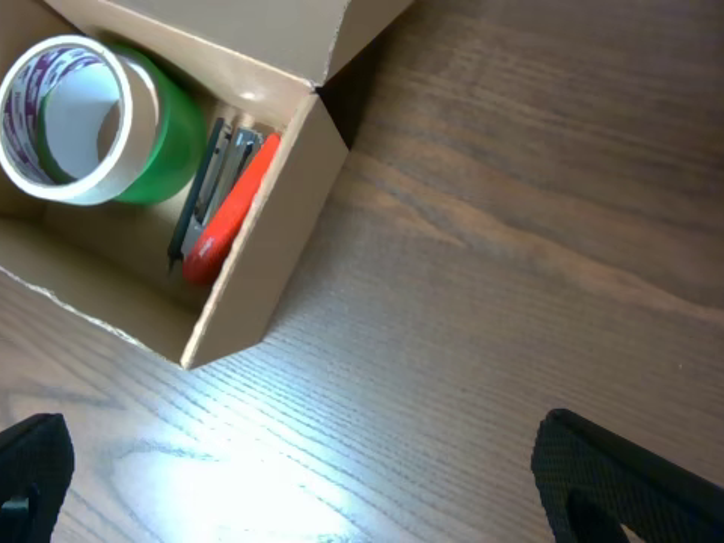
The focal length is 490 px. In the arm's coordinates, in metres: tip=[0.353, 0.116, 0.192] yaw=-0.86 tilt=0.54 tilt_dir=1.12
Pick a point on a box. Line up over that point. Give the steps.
Box: at (251, 52)
Going straight down, the gripper lands at: (380, 348)
Offset right in the image: about -0.045 m
Offset up in the image: about 0.135 m
Image right, in the arm's axes = (cos(yaw), sin(yaw)) = (cos(-0.86), sin(-0.86)) = (0.652, -0.758)
Image up, in the arm's axes = (-sin(yaw), cos(yaw)) = (0.758, 0.652)
Move = offset right * image right + offset up * image up = -0.045 * (0.652, -0.758) + 0.135 * (0.758, 0.652) = (0.073, 0.122) m
New position = tip + move = (0.353, 0.116) + (0.073, 0.122) = (0.426, 0.238) m
Length of the move = sqrt(0.073^2 + 0.122^2) = 0.142 m
Lined up before moving (within 0.02 m)? 0.142 >= 0.02, so no
